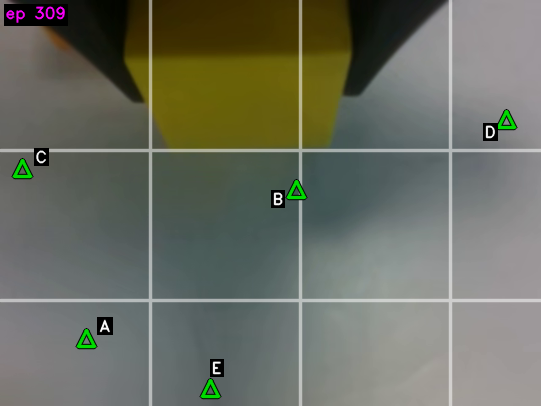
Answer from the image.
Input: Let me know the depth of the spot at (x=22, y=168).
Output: Approximately 5.8 in.
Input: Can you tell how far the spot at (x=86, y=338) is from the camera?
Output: Approximately 5.3 in.
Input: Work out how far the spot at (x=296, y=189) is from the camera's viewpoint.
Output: Approximately 5.7 in.
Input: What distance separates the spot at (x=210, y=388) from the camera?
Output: Approximately 5.1 in.
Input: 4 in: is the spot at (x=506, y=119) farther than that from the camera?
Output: Yep.
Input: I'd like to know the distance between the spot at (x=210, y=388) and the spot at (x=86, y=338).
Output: Approximately 1.7 in.
